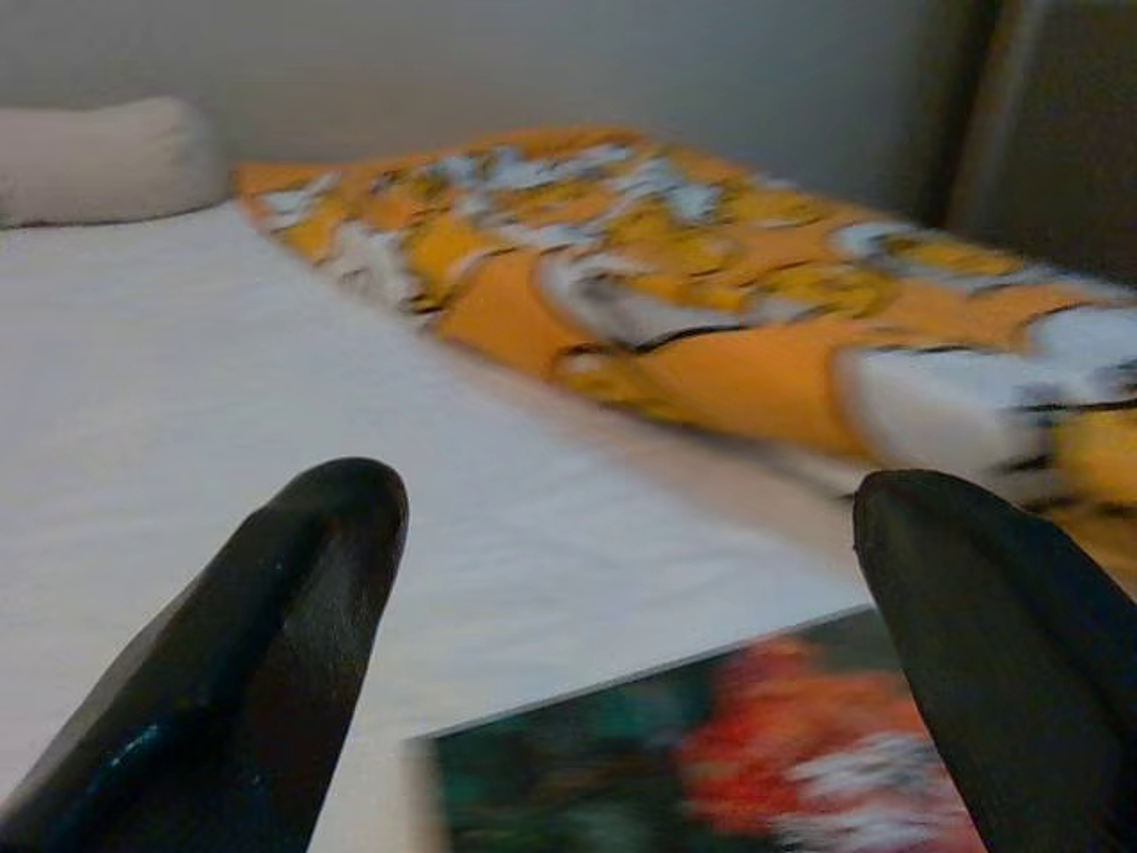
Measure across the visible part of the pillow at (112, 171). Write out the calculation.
Physical span ≈ 14.0 cm
Edge pixels: (108, 108), (116, 222)
Apparent span = √((116 - 108)² + (222 - 108)²) = 114 px
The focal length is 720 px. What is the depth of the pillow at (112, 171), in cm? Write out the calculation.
Distance = focal length · physical span / apparent span = 720 · 14.0 / 114 = 88.4 cm
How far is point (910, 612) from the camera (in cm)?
9.0
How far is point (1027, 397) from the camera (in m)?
0.314
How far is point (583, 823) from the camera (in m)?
0.233
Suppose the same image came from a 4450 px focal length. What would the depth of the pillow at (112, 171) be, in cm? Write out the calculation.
Distance = focal length · physical span / apparent span = 4450 · 14.0 / 114 = 546.5 cm
